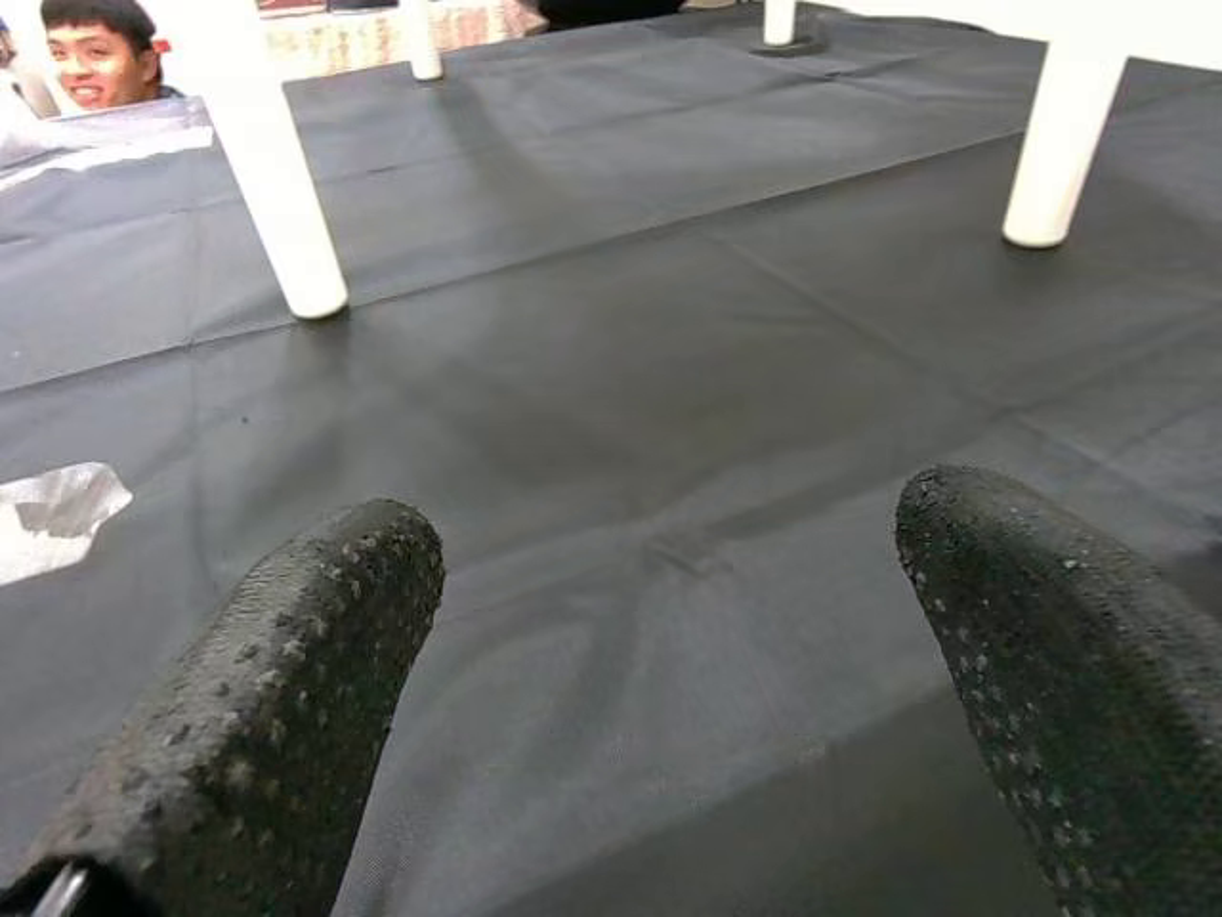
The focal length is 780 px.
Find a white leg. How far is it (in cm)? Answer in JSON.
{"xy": [1079, 77], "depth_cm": 31.1}
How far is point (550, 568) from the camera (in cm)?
21.9
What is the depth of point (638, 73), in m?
0.674
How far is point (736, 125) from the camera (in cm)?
53.8
